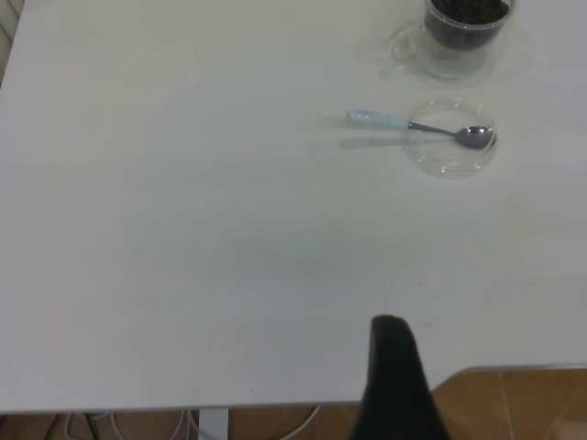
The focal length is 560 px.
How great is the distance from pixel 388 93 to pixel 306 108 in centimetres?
8.6

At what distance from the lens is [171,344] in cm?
46.9

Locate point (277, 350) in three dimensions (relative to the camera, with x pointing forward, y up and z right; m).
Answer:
(0.465, -0.103, -0.018)

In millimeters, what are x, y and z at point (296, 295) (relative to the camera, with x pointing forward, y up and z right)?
(485, -60, -3)

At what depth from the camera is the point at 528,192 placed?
524 millimetres

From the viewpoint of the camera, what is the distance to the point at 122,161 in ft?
1.791

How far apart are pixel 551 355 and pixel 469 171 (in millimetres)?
179

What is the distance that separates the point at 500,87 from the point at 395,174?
15.1 centimetres

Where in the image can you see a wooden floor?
(514, 403)

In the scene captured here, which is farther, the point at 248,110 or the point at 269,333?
the point at 248,110

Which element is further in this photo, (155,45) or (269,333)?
(155,45)

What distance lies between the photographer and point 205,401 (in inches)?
17.69

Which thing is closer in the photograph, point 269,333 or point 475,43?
point 269,333

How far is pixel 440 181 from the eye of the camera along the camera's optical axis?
1.742 feet

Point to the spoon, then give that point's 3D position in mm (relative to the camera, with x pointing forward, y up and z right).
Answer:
[413,127], at (556, 98, 112)

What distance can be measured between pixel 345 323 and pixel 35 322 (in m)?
0.262

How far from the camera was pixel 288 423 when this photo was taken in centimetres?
106.1

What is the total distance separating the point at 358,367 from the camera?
0.458 m

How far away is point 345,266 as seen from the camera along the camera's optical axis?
49.6 centimetres
